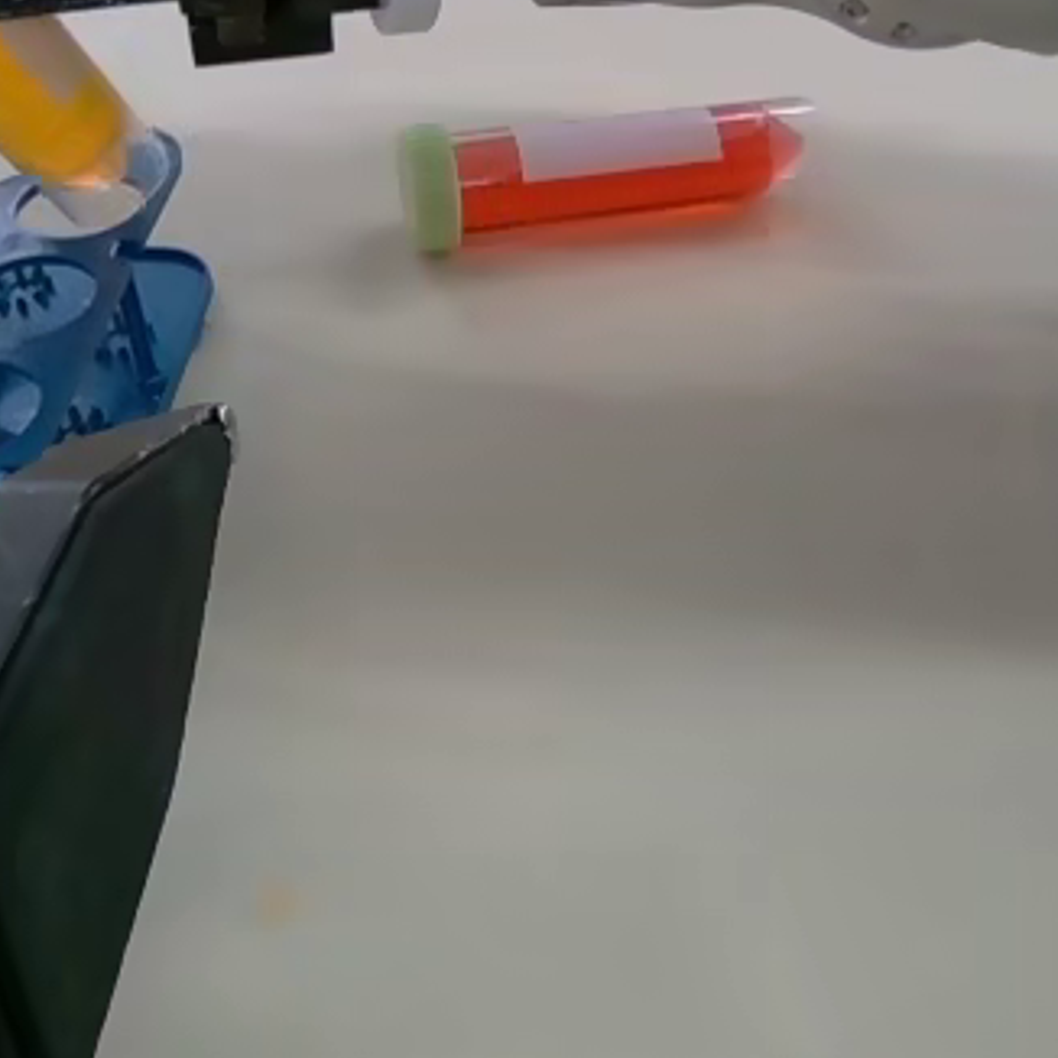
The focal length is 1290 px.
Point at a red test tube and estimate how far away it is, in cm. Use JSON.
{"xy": [679, 157], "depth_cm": 35.3}
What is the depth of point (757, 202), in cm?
37.0
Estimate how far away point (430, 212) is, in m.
0.34
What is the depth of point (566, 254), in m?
0.35
